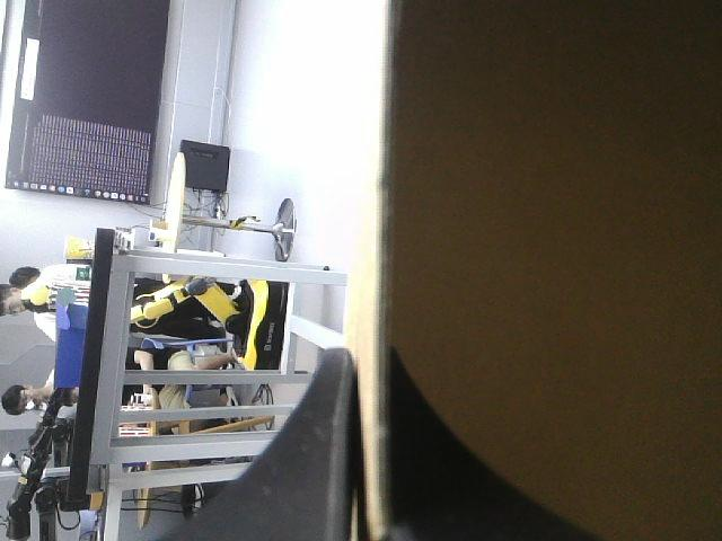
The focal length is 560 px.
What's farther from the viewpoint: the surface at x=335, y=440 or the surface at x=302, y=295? The surface at x=302, y=295 is more distant.
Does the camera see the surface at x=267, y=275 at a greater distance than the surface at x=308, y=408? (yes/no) yes
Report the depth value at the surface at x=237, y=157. Somewhere near 5.02 meters.
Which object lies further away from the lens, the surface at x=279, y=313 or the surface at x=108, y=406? The surface at x=279, y=313 is more distant.
